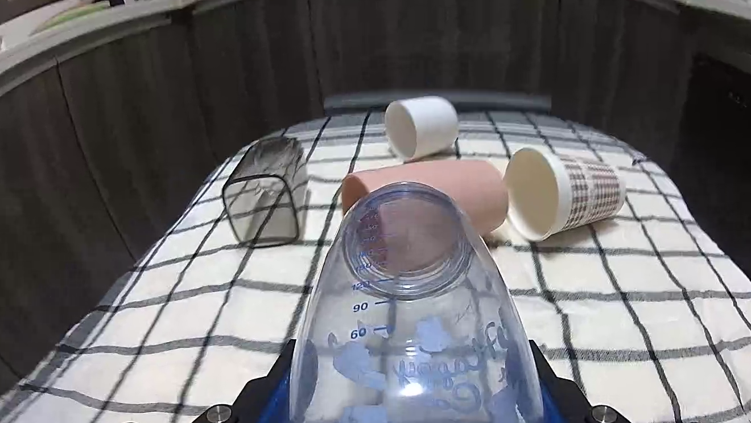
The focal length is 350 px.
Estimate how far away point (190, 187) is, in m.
0.816
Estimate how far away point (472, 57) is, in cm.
71.7
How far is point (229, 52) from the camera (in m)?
0.711
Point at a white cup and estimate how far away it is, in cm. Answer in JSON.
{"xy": [422, 127], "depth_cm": 33.6}
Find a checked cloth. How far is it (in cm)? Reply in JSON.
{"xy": [634, 304], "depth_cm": 20.5}
